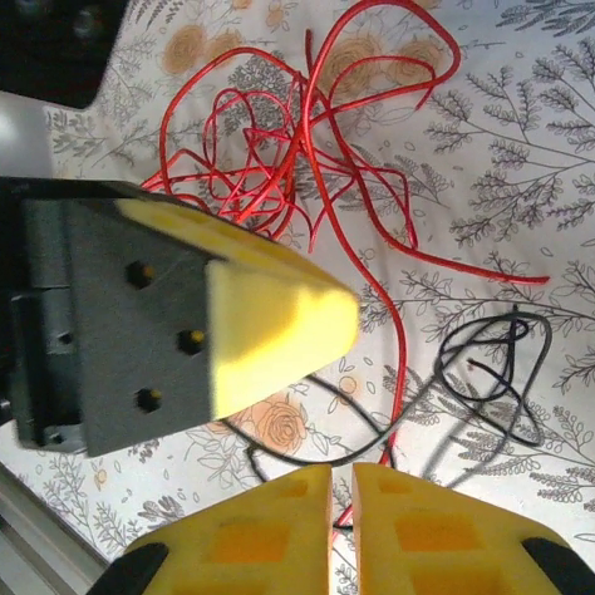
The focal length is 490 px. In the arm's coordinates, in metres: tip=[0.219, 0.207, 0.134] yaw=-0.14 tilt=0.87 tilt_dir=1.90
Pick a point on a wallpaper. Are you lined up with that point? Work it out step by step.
Wallpaper: pixel (571, 160)
Going straight down, the gripper lands at: (483, 468)
Gap right in the image ≈ 0.052 m
Gap up in the image ≈ 0.124 m
Image right, in the arm's axes = (cos(yaw), sin(yaw)) = (cos(-0.14), sin(-0.14)) = (0.990, -0.140)
Image up, in the arm's axes = (-sin(yaw), cos(yaw)) = (0.140, 0.990)
Move = gap right × image right + gap up × image up = 0.052 × (0.990, -0.140) + 0.124 × (0.140, 0.990) = (0.069, 0.115) m
Goal = tip + move = (0.219, 0.207) + (0.069, 0.115) = (0.288, 0.322) m
Distance to move = √(0.069² + 0.115²) = 0.134 m
Lined up (within 0.02 m)? 0.134 ≥ 0.02, so no
